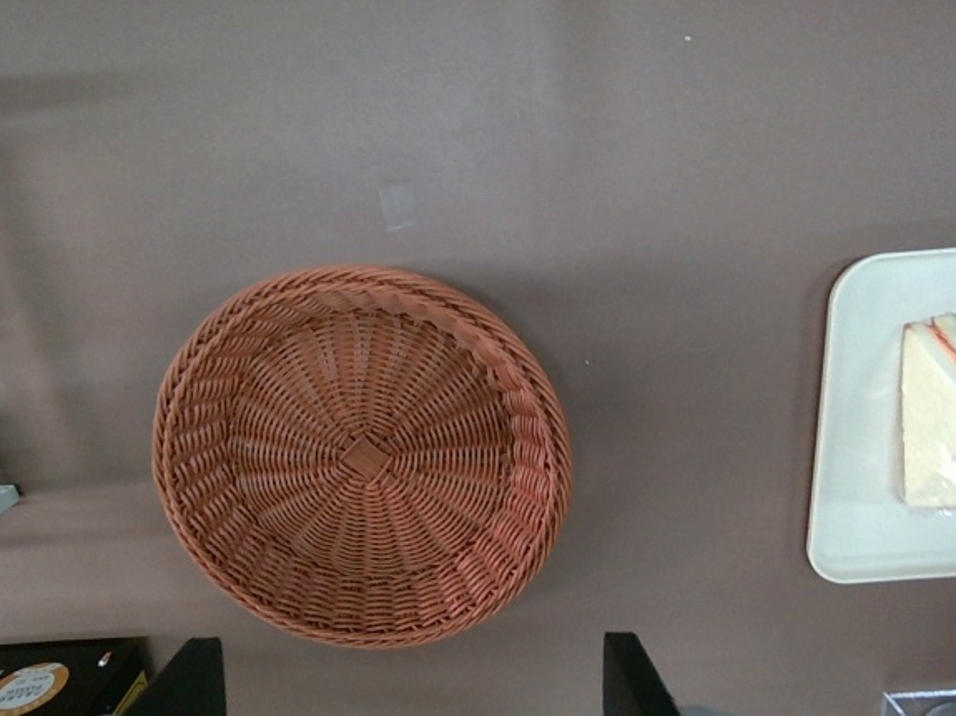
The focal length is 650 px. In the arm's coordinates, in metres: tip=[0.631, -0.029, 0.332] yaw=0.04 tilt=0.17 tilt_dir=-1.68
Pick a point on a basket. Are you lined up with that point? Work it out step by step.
Basket: at (361, 454)
Going straight down, the gripper lands at: (448, 338)
Error right in the picture ≈ -0.068 m
Error up in the picture ≈ -0.092 m
Picture right, in the arm's axes = (cos(yaw), sin(yaw)) = (cos(0.04), sin(0.04)) = (0.999, 0.040)
Picture up, in the arm's axes = (-sin(yaw), cos(yaw)) = (-0.040, 0.999)
Move = error right × picture right + error up × picture up = -0.068 × (0.999, 0.040) + (-0.092) × (-0.040, 0.999) = (-0.064, -0.095) m
Goal = tip + move = (0.631, -0.029) + (-0.064, -0.095) = (0.567, -0.124) m
Distance to move = √((-0.064)² + (-0.095)²) = 0.115 m
Lined up (within 0.02 m)? 0.115 ≥ 0.02, so no
